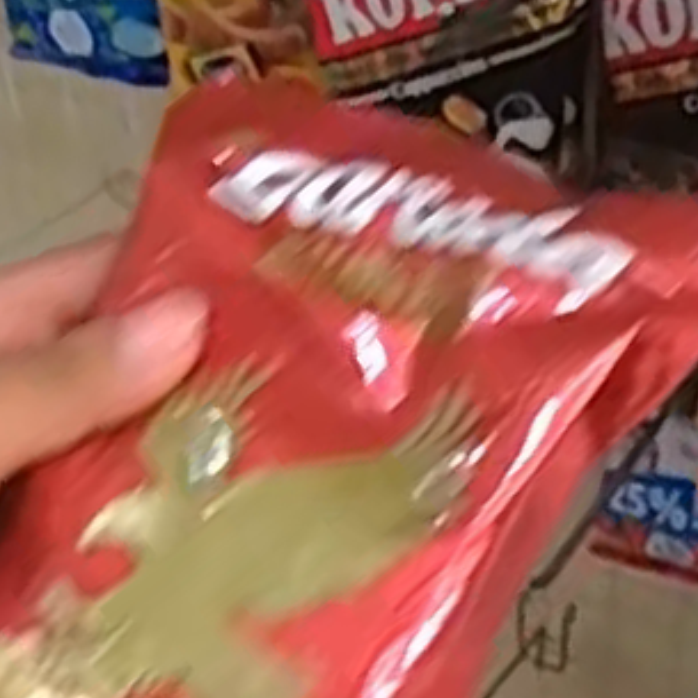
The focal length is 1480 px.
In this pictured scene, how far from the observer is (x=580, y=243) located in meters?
0.309

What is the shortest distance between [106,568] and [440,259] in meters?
0.096

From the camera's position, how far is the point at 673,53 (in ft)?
2.271

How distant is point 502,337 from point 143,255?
94 mm

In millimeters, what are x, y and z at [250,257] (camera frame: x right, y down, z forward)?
(-22, -20, 330)

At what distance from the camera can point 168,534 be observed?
0.304m

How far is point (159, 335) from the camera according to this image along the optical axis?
1.093ft

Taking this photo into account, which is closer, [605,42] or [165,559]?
[165,559]

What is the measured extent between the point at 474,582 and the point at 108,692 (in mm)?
77

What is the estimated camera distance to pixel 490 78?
709 mm

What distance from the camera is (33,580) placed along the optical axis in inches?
12.28

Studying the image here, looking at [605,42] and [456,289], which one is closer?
[456,289]

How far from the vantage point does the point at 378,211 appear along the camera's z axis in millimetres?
332

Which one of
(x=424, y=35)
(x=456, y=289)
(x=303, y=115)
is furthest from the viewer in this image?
(x=424, y=35)

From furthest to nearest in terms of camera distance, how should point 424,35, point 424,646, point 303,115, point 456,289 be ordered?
1. point 424,35
2. point 303,115
3. point 456,289
4. point 424,646

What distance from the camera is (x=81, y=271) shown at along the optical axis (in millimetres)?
363

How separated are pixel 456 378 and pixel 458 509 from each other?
0.099 ft

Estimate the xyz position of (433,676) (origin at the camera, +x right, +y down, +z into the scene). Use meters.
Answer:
(0.017, 0.064, 0.284)

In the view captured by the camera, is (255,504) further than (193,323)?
No

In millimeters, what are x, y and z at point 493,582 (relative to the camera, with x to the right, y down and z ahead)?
(28, 45, 283)

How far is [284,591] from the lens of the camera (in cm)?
28.6

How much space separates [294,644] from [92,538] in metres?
0.054

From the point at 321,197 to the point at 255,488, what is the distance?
7.6cm
